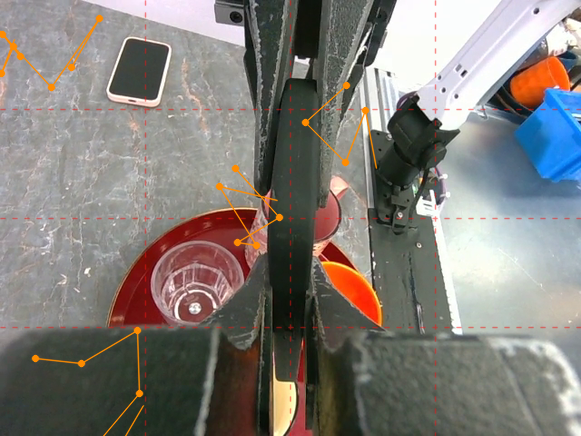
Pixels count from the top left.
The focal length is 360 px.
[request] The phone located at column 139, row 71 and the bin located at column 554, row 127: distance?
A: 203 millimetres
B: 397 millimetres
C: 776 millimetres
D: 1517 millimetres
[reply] C
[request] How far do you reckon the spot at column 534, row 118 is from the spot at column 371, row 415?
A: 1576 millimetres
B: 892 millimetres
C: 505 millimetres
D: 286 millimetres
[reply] B
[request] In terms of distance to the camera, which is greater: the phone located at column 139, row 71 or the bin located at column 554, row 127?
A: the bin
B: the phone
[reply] A
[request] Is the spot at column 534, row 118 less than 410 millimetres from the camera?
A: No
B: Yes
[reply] A
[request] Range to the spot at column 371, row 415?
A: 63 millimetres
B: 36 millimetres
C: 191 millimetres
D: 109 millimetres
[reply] B
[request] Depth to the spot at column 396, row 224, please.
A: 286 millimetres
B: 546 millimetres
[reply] B
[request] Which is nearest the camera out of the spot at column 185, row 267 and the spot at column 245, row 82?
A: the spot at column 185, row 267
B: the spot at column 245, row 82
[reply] A
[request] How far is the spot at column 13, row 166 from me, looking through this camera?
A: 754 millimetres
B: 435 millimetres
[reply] B
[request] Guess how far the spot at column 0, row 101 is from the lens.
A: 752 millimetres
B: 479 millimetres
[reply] B
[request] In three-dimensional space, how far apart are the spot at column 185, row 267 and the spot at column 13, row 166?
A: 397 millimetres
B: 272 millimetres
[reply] B
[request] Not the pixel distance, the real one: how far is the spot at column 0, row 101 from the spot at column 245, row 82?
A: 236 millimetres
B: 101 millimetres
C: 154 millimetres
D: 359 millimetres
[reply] D
